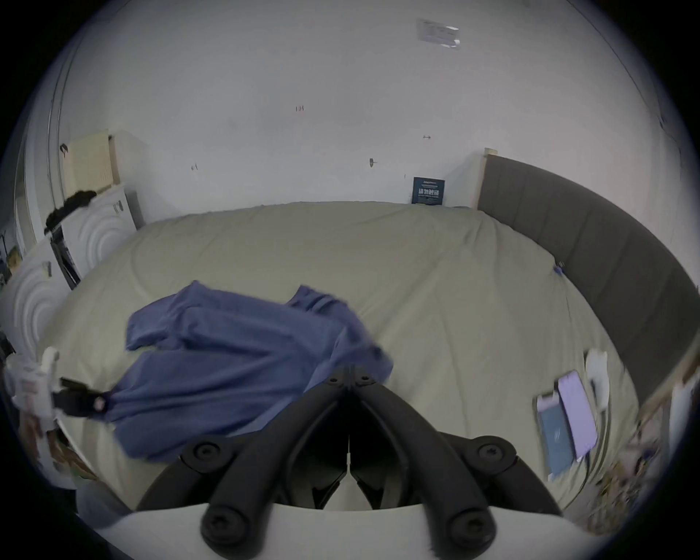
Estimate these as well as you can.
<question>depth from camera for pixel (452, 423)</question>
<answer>205 millimeters</answer>
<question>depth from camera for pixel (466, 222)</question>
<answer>710 millimeters</answer>
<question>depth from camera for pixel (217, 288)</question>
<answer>402 millimeters</answer>
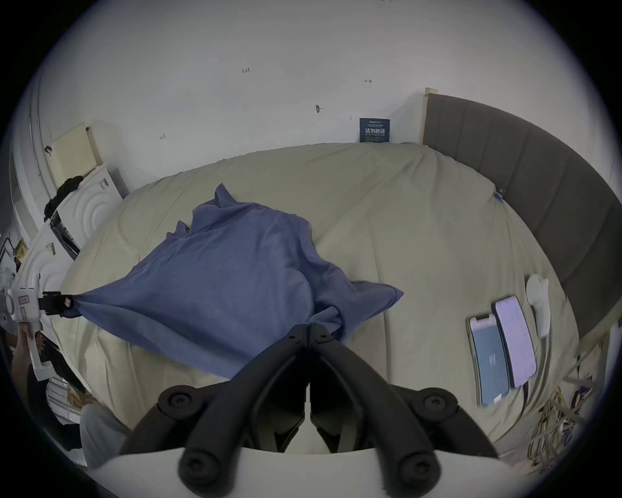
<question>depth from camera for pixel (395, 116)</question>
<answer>778 millimeters</answer>
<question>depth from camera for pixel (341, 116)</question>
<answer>804 millimeters</answer>
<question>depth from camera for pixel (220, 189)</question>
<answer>446 millimeters</answer>
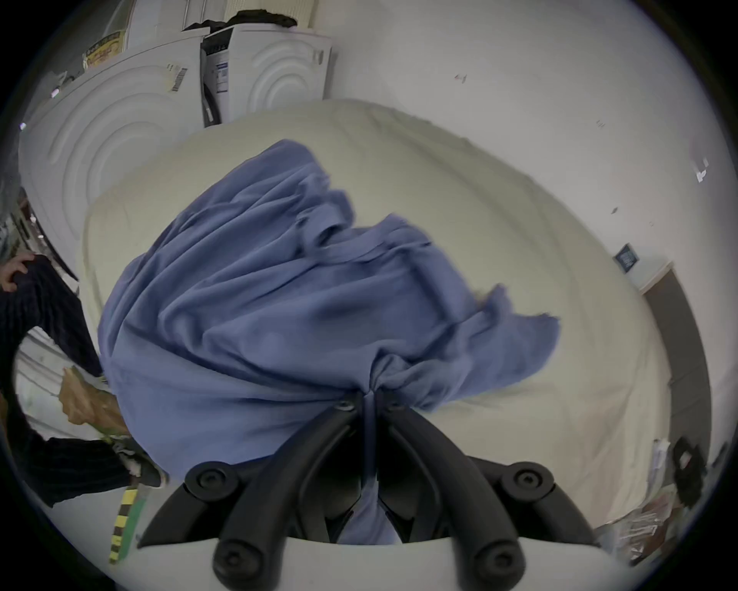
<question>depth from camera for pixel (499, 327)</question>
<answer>158 millimeters</answer>
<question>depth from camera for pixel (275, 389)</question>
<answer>122 millimeters</answer>
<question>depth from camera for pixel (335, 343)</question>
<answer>141 millimeters</answer>
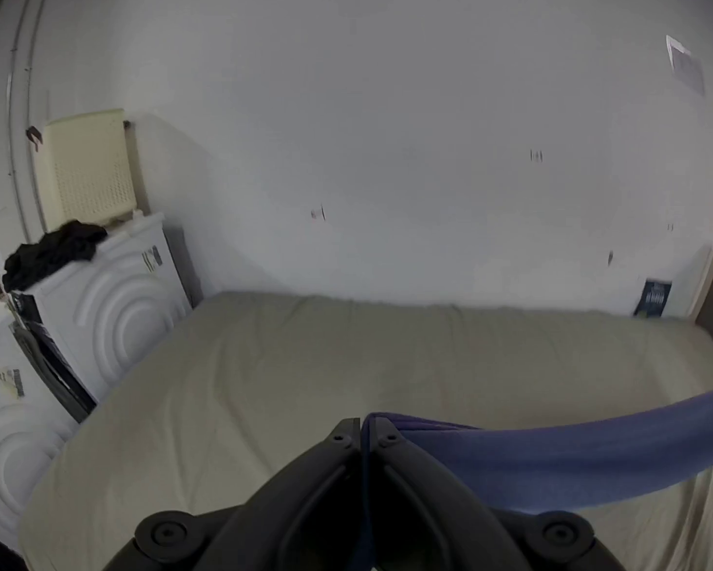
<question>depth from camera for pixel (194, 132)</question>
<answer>797 millimeters</answer>
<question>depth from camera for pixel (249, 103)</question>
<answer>716 millimeters</answer>
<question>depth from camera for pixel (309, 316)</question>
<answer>794 millimeters</answer>
